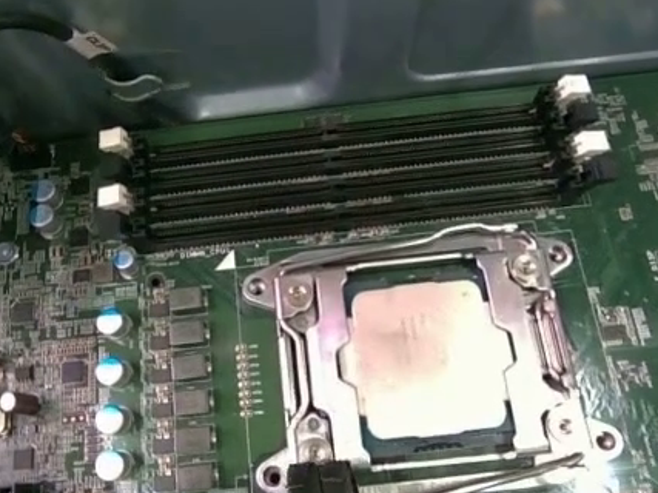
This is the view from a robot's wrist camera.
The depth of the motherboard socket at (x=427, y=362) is 17.8cm.
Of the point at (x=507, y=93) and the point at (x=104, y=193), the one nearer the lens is the point at (x=104, y=193).
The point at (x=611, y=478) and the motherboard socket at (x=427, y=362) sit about 5.9cm from each other.
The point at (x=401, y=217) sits 20.0cm from the camera.
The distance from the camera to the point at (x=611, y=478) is 17.5cm.
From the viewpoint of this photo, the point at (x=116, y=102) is 19.9cm away.
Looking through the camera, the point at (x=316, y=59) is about 19.6cm away.
